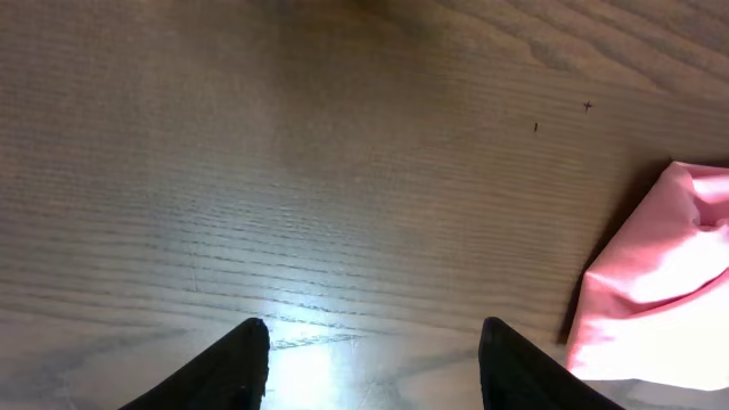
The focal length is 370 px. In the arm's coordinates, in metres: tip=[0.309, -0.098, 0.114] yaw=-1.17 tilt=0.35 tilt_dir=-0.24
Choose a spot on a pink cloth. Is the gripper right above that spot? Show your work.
Pink cloth: at (649, 335)
Where the gripper would land: (318, 226)
Offset right in the picture ~ 0.225 m
Offset up in the picture ~ -0.080 m
Picture right, in the arm's axes = (cos(yaw), sin(yaw)) = (cos(-1.17), sin(-1.17)) = (0.390, -0.921)
Picture up, in the arm's axes = (-sin(yaw), cos(yaw)) = (0.921, 0.390)
Move = offset right * picture right + offset up * picture up = 0.225 * (0.390, -0.921) + (-0.080) * (0.921, 0.390) = (0.014, -0.238) m
Target = tip + move = (0.309, -0.098) + (0.014, -0.238) = (0.323, -0.336) m
Length of the move = sqrt(0.014**2 + (-0.238)**2) = 0.238 m
Lined up (within 0.02 m)? 0.238 >= 0.02, so no
